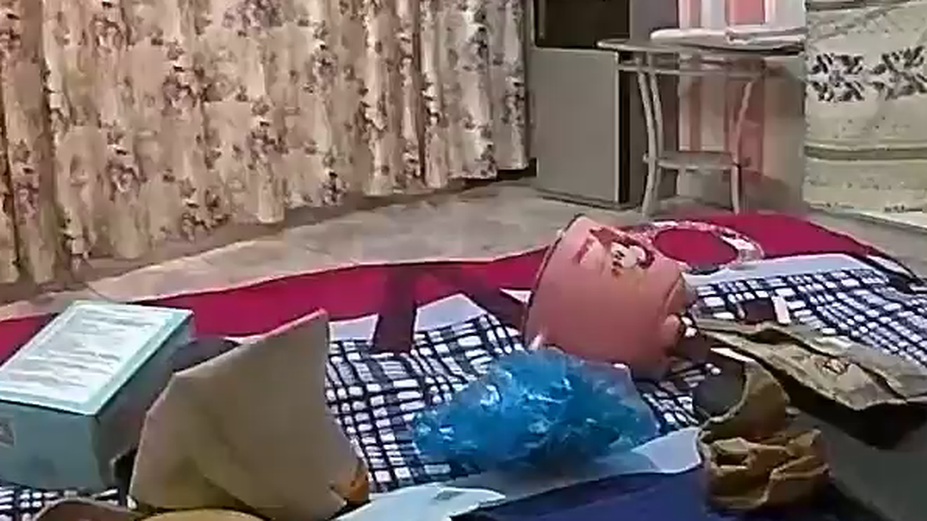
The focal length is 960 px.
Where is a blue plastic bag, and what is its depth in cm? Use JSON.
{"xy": [537, 408], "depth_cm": 39.3}
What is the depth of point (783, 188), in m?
2.73
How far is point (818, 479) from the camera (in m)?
0.37
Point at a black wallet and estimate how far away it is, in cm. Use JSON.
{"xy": [924, 487], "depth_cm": 36.0}
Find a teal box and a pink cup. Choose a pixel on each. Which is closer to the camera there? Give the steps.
Teal box: at (78, 386), depth ~ 39.4 cm
Pink cup: at (612, 294), depth ~ 47.3 cm
Comparison: 39.4 < 47.3
Closer to the camera: teal box
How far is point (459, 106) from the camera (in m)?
3.09
